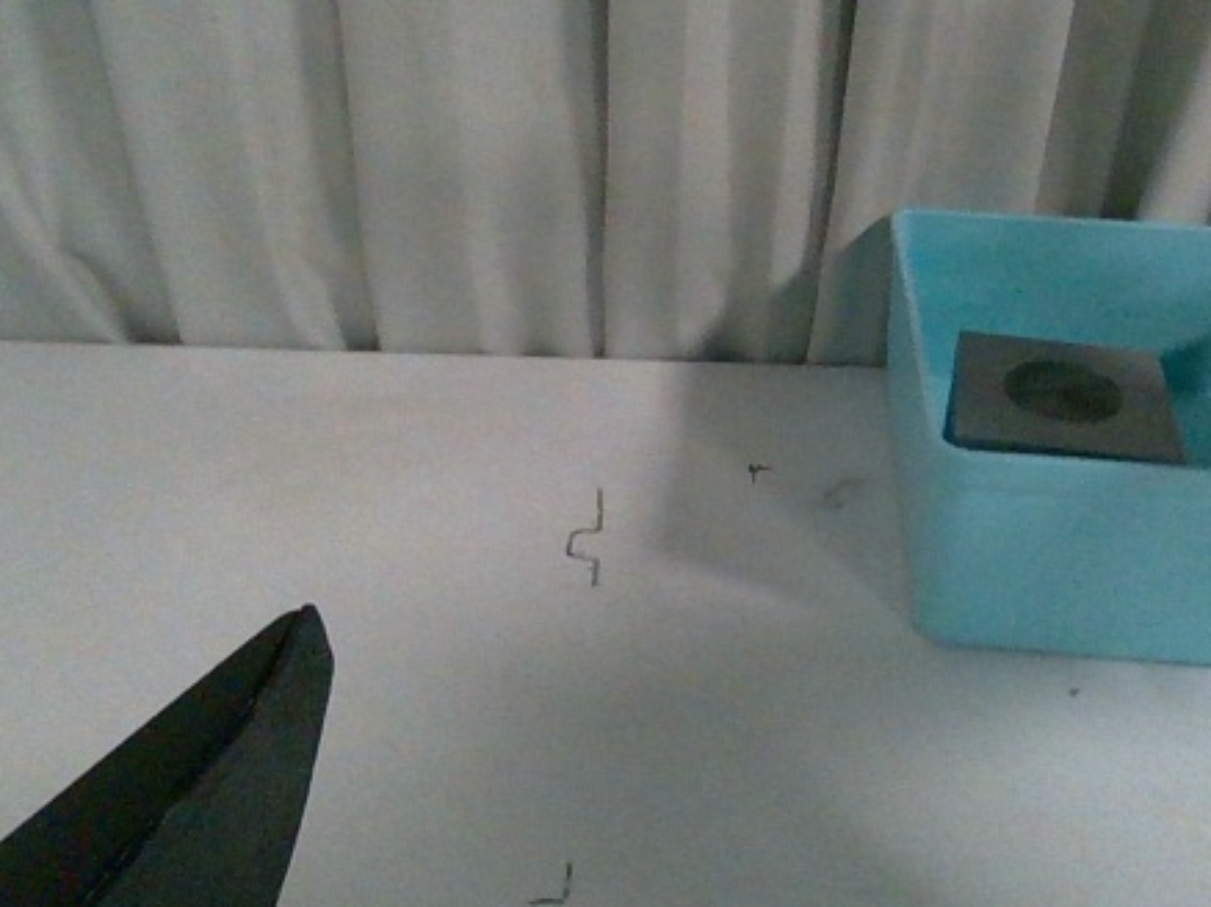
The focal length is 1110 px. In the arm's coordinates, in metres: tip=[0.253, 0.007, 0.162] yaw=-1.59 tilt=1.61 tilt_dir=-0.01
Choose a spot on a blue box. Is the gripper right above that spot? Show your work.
Blue box: at (1063, 554)
Going straight down, the gripper lands: below the picture
Offset right in the picture ≈ 0.157 m
Offset up in the picture ≈ 0.271 m
Picture right, in the arm's axes = (cos(yaw), sin(yaw)) = (cos(-1.59), sin(-1.59)) = (-0.019, -1.000)
Picture up, in the arm's axes = (-sin(yaw), cos(yaw)) = (1.000, -0.019)
Move = offset right * picture right + offset up * picture up = 0.157 * (-0.019, -1.000) + 0.271 * (1.000, -0.019) = (0.268, -0.162) m
Target = tip + move = (0.253, 0.007) + (0.268, -0.162) = (0.521, -0.155) m
Length of the move = sqrt(0.268^2 + (-0.162)^2) = 0.313 m
Lined up (within 0.02 m)? 0.313 >= 0.02, so no
